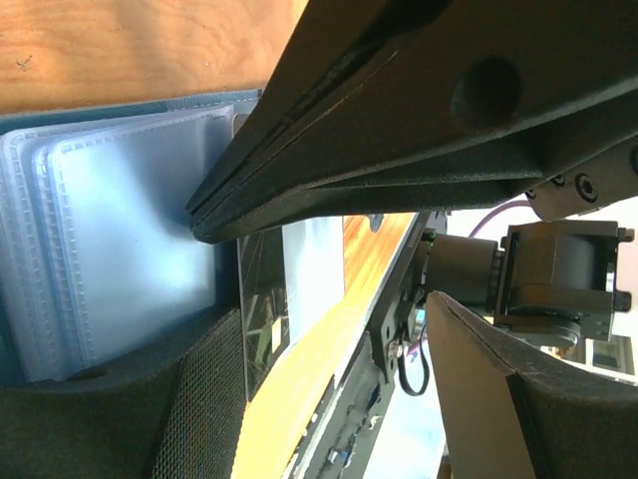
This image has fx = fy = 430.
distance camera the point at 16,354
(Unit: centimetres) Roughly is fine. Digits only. 8
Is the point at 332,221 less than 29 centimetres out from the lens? yep
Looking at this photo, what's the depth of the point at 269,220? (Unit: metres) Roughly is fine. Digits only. 0.10
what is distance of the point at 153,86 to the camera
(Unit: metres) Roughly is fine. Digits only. 0.11
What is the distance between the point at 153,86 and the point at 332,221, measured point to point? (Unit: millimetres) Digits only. 87
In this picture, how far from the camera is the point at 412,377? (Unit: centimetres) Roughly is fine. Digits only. 39
